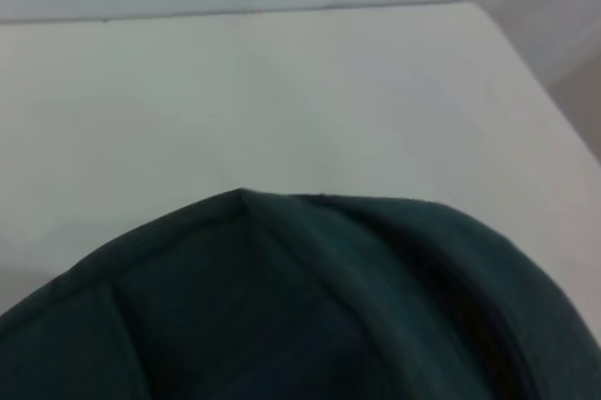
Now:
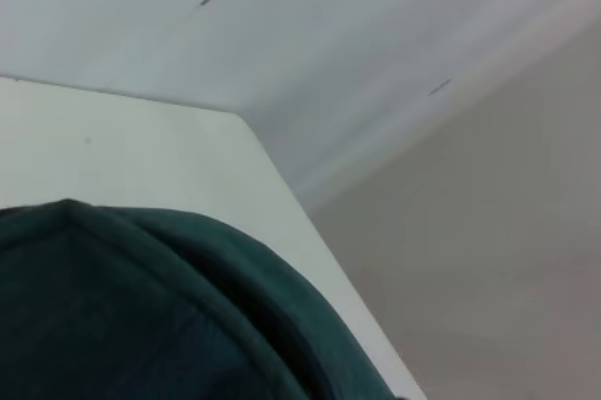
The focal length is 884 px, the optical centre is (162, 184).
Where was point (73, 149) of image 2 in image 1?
[300, 75]
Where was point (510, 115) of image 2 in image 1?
out of view
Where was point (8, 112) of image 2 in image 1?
[235, 49]
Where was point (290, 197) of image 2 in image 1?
[534, 88]
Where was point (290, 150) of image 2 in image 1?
[534, 26]
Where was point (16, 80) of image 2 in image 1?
[241, 13]
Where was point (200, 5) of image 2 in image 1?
out of view
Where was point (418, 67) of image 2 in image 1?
out of view
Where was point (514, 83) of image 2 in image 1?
out of view
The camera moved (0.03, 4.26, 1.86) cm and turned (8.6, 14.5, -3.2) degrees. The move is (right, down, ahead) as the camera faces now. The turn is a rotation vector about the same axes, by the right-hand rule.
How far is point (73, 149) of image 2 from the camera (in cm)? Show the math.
Same point in image 1: (300, 75)
Lens distortion: small
Without the rotation = (300, 75) rotated by (-8.6, -14.5, 3.2) degrees = (77, 211)
Shift in y = 211 - 149 = 62 px
Pixels from centre = 211 - 184 = 27 px
Depth = (focal length * move down - pixels from centre * move ahead) / shift = (884 * 4.26 - 27 * 1.86) / 62 = (3765.84 - 50.22) / 62 = 3715.62 / 62 = 59.9 cm
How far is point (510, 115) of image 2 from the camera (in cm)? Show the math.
Same point in image 1: out of view, so can't triangulate
Estimated depth: about 161.4 cm
